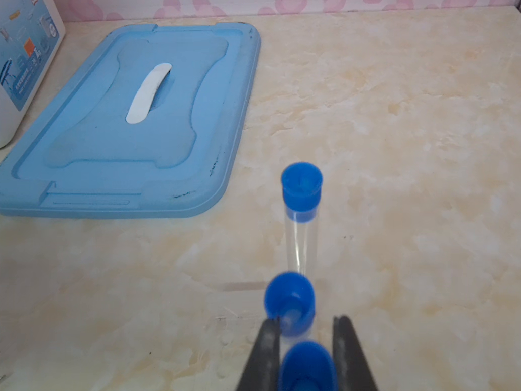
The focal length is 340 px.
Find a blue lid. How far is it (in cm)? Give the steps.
Position in the image: (291, 298)
Opposite edges: (264, 304), (314, 304)
Size in the image = 314 - 264 = 50 px
Physical size ≈ 1.5 cm
Depth = focal length * physical size / size in the image = 340 * 1.5 / 50 = 10.2 cm
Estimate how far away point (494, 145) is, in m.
0.359
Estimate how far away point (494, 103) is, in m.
0.402
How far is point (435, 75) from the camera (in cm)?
44.6
